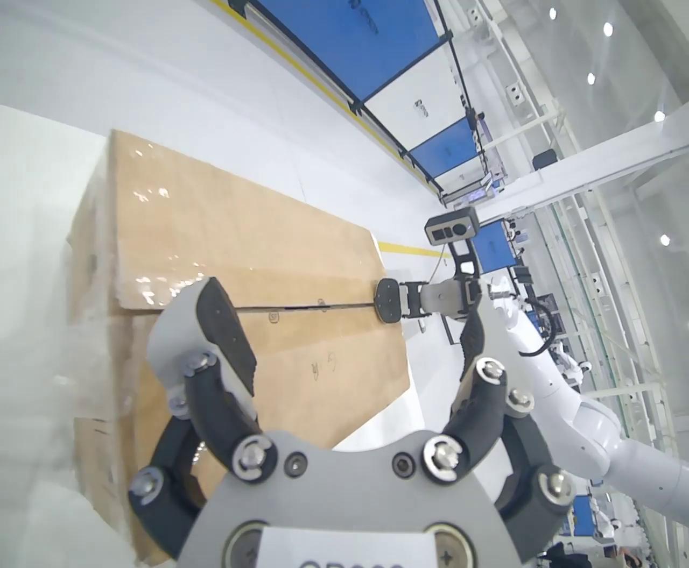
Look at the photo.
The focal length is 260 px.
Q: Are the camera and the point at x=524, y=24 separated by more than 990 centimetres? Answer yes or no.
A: No
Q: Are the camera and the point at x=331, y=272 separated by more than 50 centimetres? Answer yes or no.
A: No
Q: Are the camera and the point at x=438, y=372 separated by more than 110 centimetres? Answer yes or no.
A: Yes
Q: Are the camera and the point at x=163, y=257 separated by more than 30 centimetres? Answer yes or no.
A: No
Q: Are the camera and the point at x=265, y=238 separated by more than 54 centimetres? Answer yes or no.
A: No
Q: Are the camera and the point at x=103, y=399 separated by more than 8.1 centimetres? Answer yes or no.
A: Yes
